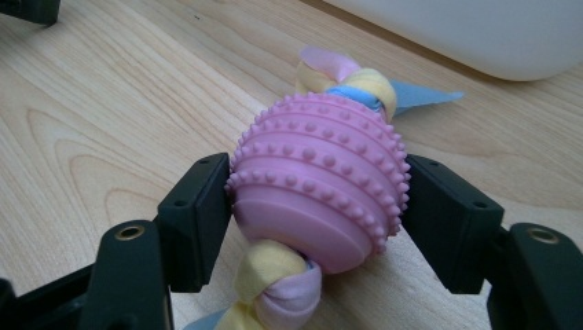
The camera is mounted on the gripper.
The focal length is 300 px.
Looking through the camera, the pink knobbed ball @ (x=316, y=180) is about 0.072m away.
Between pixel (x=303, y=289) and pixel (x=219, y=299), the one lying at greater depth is pixel (x=219, y=299).
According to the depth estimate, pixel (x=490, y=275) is 0.070m from the camera.
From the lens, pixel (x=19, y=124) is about 0.152m away.
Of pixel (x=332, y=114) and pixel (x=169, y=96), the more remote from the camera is pixel (x=169, y=96).
